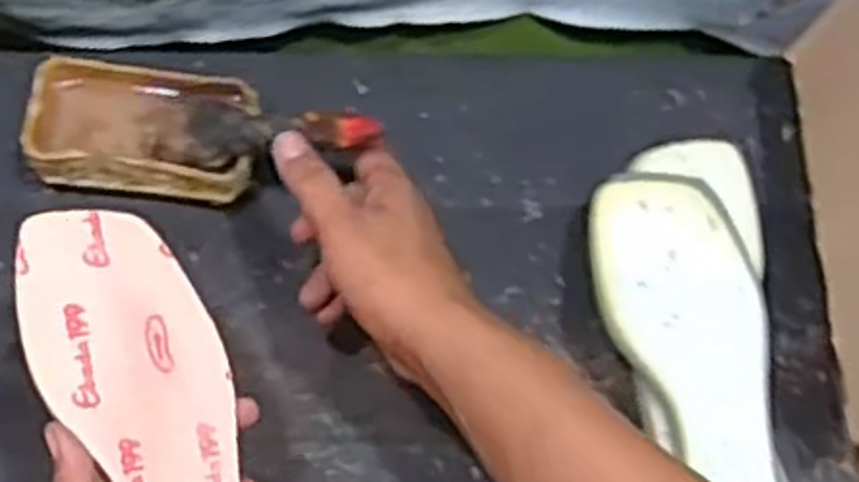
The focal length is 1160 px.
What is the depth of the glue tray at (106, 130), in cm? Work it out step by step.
Opposite edges: (20, 132), (252, 162)
True size across the line of sight ~ 13.8 cm
Apparent size = sqrt((252 - 20)**2 + (162 - 132)**2) = 234 px
Distance from the camera = focal length * true size / apparent size = 1160 * 13.8 / 234 = 68.4 cm
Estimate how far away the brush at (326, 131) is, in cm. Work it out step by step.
Opposite edges: (182, 133), (382, 133)
True size across the line of sight ~ 11.0 cm
Apparent size = 382 - 182 = 200 px
Distance from the camera = focal length * true size / apparent size = 1160 * 11.0 / 200 = 63.8 cm
